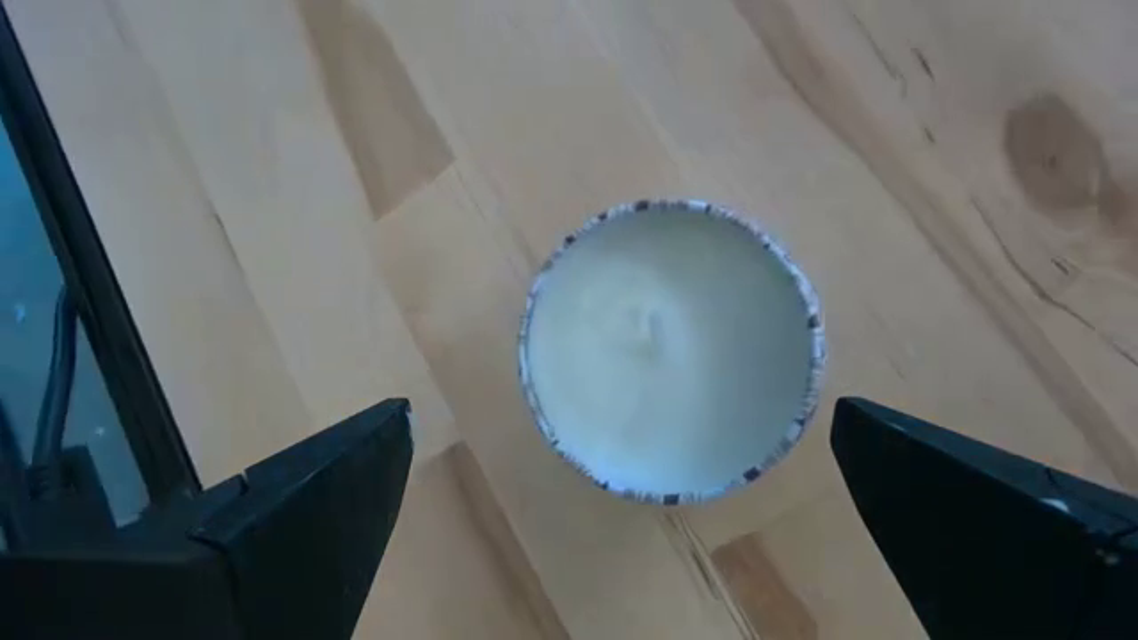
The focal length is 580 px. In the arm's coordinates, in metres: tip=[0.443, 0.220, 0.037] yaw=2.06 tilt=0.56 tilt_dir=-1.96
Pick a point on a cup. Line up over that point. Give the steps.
Cup: pixel (673, 338)
Spot straight below the gripper: (648, 413)
Error right in the picture ≈ 0.005 m
Error up in the picture ≈ 0.016 m
Picture right, in the arm's axes = (cos(yaw), sin(yaw)) = (cos(2.06), sin(2.06)) = (-0.470, 0.883)
Picture up, in the arm's axes = (-sin(yaw), cos(yaw)) = (-0.883, -0.470)
Move = error right × picture right + error up × picture up = 0.005 × (-0.470, 0.883) + 0.016 × (-0.883, -0.470) = (-0.016, -0.003) m
Target = tip + move = (0.443, 0.220) + (-0.016, -0.003) = (0.427, 0.217) m
Length of the move = √((-0.016)² + (-0.003)²) = 0.016 m
Lined up already (within 0.02 m)? 0.016 < 0.02, so yes
